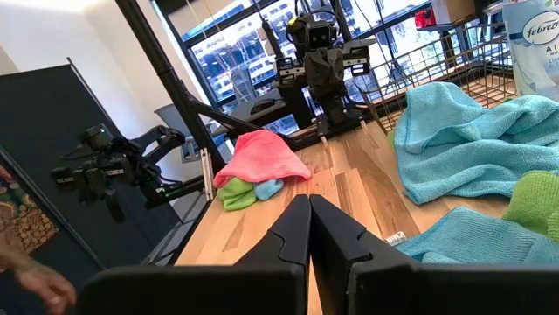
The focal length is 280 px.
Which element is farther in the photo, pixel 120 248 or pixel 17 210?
pixel 120 248

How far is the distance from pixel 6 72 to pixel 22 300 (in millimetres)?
1630

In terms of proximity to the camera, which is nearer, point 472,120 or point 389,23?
point 472,120

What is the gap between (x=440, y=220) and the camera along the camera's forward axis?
1.004 feet

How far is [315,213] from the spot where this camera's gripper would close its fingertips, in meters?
0.022

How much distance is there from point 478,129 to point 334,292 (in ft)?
1.309

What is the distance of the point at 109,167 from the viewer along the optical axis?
2.519ft

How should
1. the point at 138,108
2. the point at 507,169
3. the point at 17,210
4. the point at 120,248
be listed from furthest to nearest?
the point at 138,108 → the point at 120,248 → the point at 17,210 → the point at 507,169

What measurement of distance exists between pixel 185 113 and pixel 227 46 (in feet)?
10.717

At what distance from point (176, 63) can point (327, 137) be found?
3.430m

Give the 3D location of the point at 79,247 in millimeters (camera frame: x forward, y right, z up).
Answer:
(2000, -1471, -640)

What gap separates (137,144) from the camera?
0.817m

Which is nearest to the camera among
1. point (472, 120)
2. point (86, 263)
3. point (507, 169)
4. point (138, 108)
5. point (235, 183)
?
point (507, 169)

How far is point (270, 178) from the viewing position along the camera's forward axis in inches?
23.35

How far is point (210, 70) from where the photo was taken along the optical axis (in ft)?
12.538

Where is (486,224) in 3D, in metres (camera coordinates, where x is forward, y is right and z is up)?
(0.254, 0.183, -0.061)

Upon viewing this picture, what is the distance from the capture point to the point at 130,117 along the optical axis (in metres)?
3.047

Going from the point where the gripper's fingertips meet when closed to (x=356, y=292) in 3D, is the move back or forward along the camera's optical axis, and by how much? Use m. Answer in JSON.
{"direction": "back", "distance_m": 0.054}

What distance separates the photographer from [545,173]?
0.235 metres

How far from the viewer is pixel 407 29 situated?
3339 mm

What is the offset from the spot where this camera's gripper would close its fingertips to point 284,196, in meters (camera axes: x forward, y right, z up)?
(0.452, -0.012, -0.059)

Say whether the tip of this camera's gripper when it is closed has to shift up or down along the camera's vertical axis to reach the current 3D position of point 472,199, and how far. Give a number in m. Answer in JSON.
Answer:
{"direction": "down", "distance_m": 0.032}

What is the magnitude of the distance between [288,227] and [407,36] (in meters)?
3.889

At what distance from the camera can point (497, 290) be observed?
3.5cm

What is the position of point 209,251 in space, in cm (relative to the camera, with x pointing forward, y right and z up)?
(49.5, -13.3, -16.5)

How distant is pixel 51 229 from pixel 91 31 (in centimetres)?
210.4

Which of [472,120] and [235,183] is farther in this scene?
[235,183]
